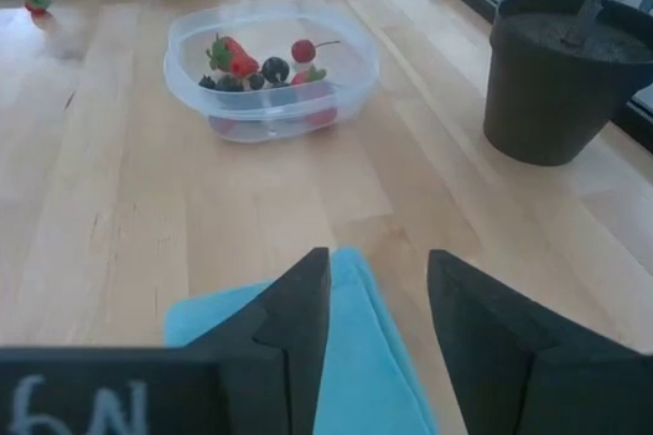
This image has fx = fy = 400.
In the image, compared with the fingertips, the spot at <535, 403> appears lower.
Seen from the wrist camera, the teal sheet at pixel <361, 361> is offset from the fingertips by 2 millimeters left.
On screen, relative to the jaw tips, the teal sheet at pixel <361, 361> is lower.
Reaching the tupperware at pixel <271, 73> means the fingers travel 74 millimeters left, 46 millimeters up and 286 millimeters forward.
